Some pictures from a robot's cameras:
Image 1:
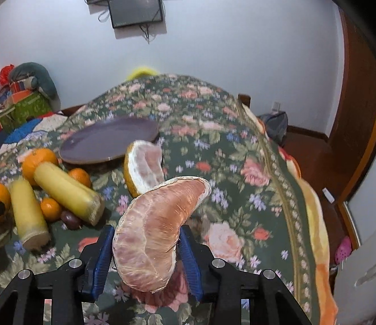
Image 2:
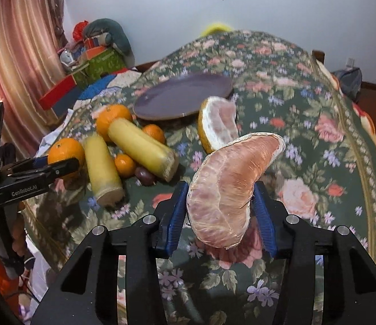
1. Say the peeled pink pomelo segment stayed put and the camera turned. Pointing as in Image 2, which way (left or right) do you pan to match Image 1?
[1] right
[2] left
[1]
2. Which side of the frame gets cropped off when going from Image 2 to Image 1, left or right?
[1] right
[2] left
[2]
